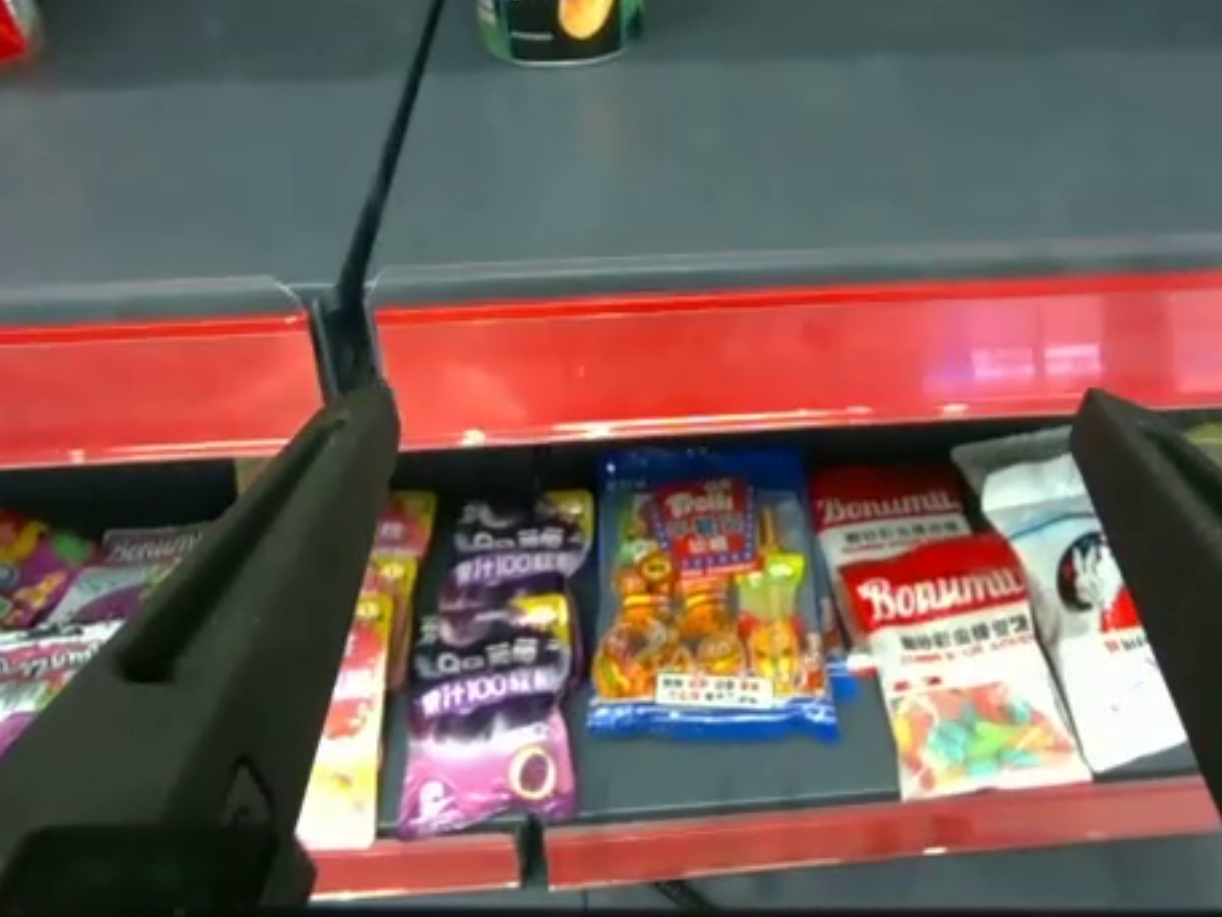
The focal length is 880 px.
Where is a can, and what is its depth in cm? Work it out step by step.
Position in the image: (554, 4)
Edges: (477, 12), (640, 12)
Size in the image = 640 − 477 = 163 px
Real size ≈ 6.3 cm
Distance from the camera = focal length × real size / size in the image = 880 × 6.3 / 163 = 34.0 cm
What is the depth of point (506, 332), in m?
0.243
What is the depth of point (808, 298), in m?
0.243
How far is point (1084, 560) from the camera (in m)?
0.614
